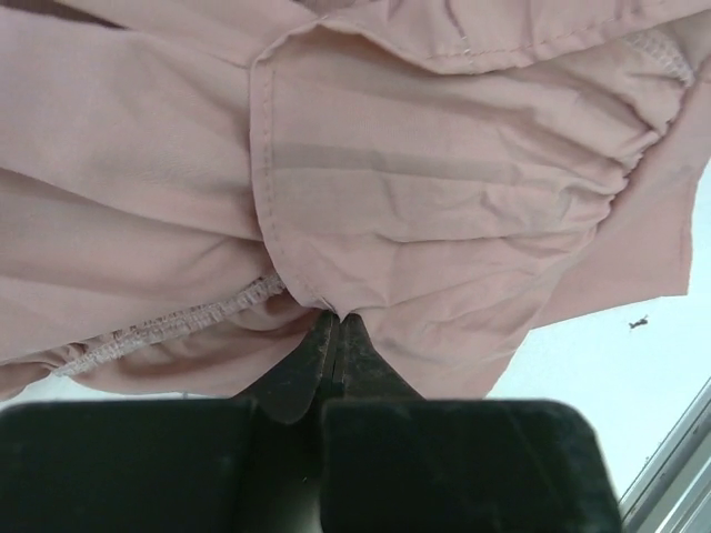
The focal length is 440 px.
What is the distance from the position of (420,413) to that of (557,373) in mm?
236

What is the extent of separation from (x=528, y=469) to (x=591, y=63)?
0.478 ft

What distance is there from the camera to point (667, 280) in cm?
23.0

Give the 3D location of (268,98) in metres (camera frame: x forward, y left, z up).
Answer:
(0.119, 0.025, 0.048)

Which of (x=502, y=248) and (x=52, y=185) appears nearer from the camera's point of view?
(x=52, y=185)

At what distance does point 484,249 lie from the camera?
165 mm

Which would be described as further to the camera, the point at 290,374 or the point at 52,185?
the point at 52,185

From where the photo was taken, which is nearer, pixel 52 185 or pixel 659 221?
pixel 52 185

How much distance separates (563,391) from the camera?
0.24m

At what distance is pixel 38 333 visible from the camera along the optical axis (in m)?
0.12

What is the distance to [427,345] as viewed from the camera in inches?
6.80

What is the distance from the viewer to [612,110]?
14.6cm

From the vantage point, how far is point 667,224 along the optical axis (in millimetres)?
227

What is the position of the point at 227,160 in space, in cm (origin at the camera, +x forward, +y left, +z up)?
(12.0, 3.6, 3.1)

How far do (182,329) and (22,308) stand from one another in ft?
0.17

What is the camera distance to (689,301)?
0.25 meters

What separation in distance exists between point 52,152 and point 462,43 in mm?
112

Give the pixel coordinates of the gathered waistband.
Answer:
(178,319)
